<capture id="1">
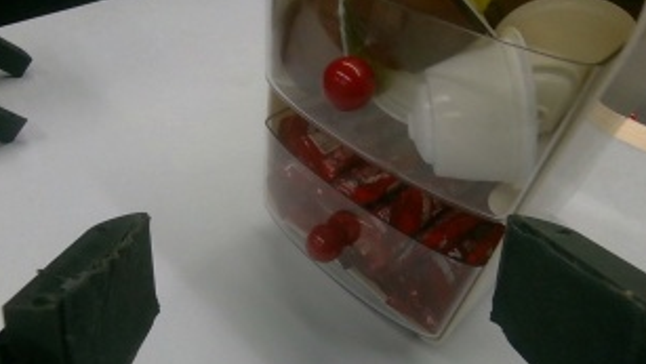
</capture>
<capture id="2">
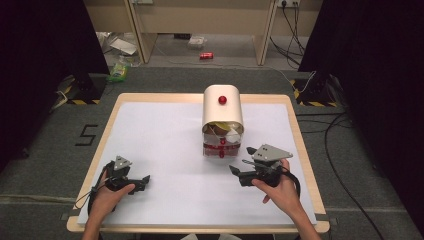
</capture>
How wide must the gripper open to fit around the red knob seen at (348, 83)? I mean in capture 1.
18 mm

